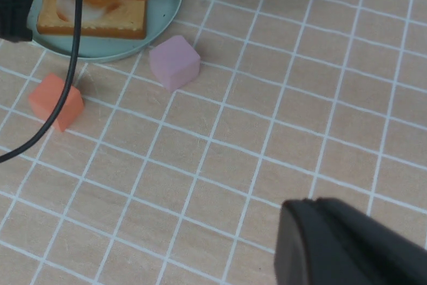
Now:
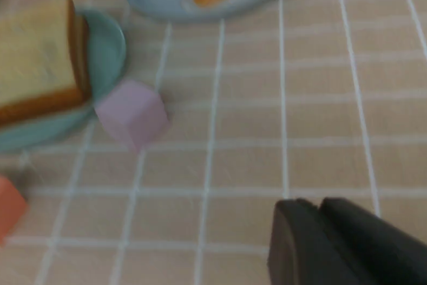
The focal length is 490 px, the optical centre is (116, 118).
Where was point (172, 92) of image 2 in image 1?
[207, 48]
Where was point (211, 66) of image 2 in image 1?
[242, 36]
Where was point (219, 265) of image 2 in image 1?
[205, 190]
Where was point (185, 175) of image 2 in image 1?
[199, 121]
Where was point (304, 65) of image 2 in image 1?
[309, 61]
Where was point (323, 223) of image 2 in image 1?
on the gripper
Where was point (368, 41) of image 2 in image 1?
[361, 57]
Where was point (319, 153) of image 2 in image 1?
[292, 134]
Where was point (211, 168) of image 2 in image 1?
[218, 122]
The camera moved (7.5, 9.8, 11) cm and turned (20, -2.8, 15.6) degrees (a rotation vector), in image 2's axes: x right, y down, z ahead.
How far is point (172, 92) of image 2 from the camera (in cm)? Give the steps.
In image 1: (207, 48)
Lens distortion: small
Without the rotation = (207, 48) rotated by (-20, 2.8, -15.6) degrees = (233, 193)
Disparity in y = 193 - 92 = 101 px
Pixels from centre = 193 - 118 = 75 px
Depth = (focal length * move down - pixels from centre * move ahead) / disparity = (490 * 9.8 - 75 * 11) / 101 = (4802 - 825) / 101 = 3977 / 101 = 39.4 cm
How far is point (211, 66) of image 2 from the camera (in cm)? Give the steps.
In image 1: (242, 36)
Lens distortion: small
Without the rotation = (242, 36) rotated by (-20, 2.8, -15.6) degrees = (263, 172)
Disparity in y = 172 - 66 = 106 px
Pixels from centre = 172 - 118 = 54 px
Depth = (focal length * move down - pixels from centre * move ahead) / disparity = (490 * 9.8 - 54 * 11) / 106 = (4802 - 594) / 106 = 4208 / 106 = 39.7 cm
